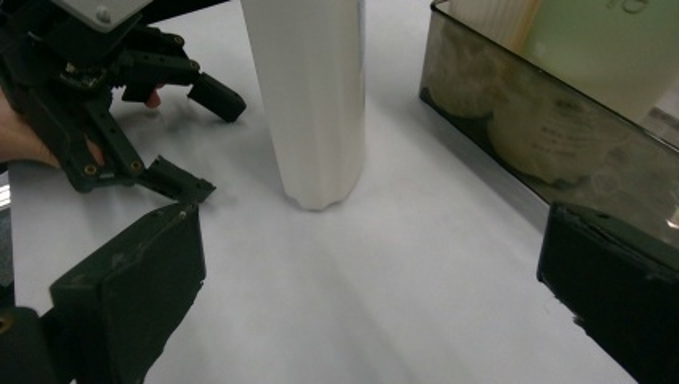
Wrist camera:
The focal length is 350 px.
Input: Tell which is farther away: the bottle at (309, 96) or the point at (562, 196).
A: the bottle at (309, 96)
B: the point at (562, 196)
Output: B
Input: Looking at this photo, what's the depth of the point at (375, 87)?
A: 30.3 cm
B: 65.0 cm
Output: A
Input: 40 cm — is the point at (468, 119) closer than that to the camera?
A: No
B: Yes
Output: B
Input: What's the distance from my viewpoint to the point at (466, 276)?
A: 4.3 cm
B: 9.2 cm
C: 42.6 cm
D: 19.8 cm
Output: D
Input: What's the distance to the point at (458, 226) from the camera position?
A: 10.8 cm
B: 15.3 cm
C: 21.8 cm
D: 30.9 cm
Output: C
